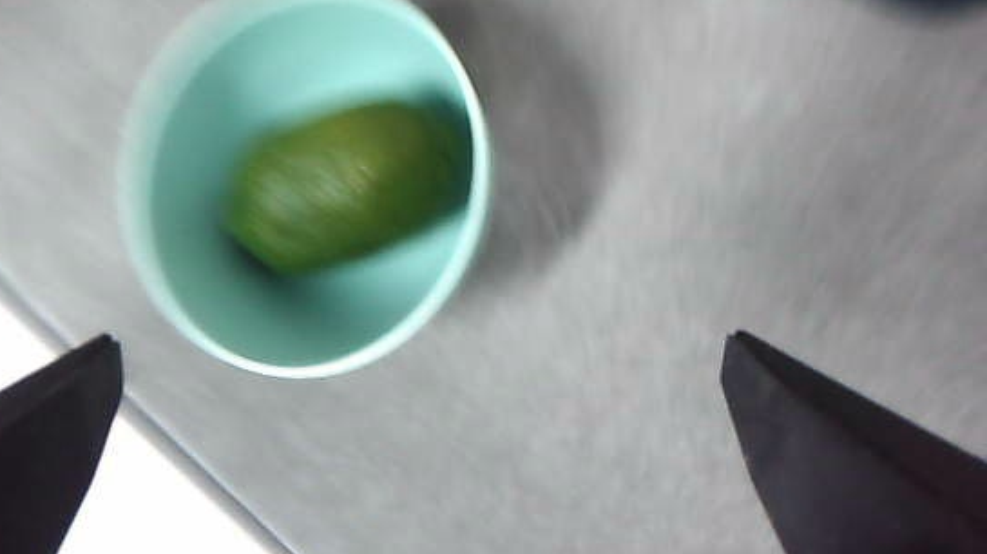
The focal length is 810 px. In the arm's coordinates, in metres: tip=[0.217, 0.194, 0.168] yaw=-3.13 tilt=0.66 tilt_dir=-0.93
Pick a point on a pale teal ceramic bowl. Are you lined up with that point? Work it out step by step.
Pale teal ceramic bowl: pixel (288, 47)
Going straight down, the gripper lands at: (617, 324)
Gap right in the picture: about -0.098 m
Gap up in the picture: about 0.089 m
Picture right, in the arm's axes = (cos(yaw), sin(yaw)) = (cos(-3.13), sin(-3.13)) = (-1.000, -0.012)
Picture up, in the arm's axes = (-sin(yaw), cos(yaw)) = (0.012, -1.000)
Move = gap right * picture right + gap up * picture up = -0.098 * (-1.000, -0.012) + 0.089 * (0.012, -1.000) = (0.099, -0.088) m
Target = tip + move = (0.217, 0.194) + (0.099, -0.088) = (0.316, 0.106) m
Distance to move = sqrt(0.099^2 + (-0.088)^2) = 0.132 m
Lined up (within 0.02 m)? 0.132 >= 0.02, so no
